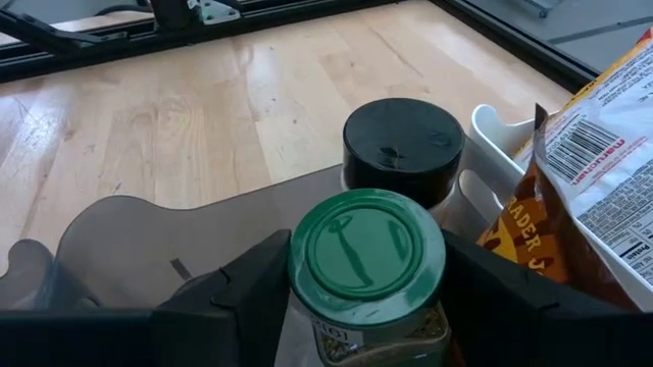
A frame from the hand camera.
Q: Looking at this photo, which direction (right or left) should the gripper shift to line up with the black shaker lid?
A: Right
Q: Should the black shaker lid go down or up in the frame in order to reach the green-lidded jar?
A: Down
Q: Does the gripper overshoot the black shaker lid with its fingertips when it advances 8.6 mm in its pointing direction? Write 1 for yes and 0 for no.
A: 0
